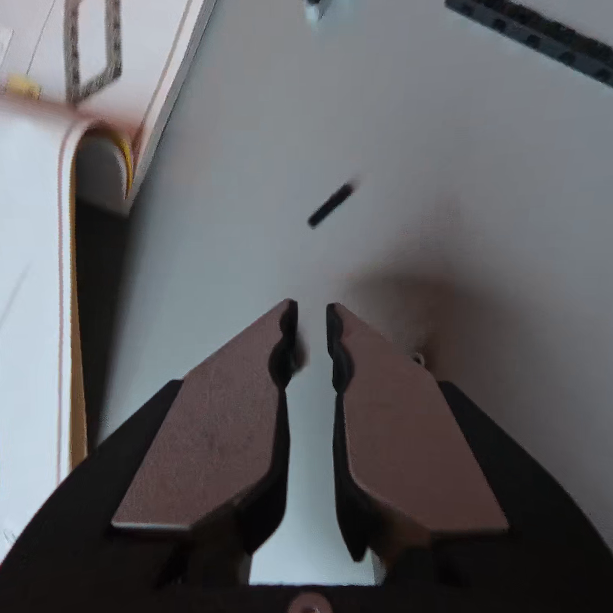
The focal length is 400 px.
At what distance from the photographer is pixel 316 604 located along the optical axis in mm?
48

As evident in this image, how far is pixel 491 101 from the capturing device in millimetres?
183

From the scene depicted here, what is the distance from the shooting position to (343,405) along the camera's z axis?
8.7cm

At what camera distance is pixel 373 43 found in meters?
0.195

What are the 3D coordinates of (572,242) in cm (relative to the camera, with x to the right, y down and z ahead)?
(11.4, -2.5, 16.9)

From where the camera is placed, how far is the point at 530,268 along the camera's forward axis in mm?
170

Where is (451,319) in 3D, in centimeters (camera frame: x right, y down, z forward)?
(6.5, 0.8, 17.3)

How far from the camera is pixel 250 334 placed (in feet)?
0.369

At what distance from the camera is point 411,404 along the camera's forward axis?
86mm

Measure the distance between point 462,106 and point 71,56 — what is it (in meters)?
0.193

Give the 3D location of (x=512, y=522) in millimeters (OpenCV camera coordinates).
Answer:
(34, 36, 61)

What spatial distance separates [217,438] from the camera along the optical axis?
0.255 feet

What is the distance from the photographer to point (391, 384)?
92 millimetres
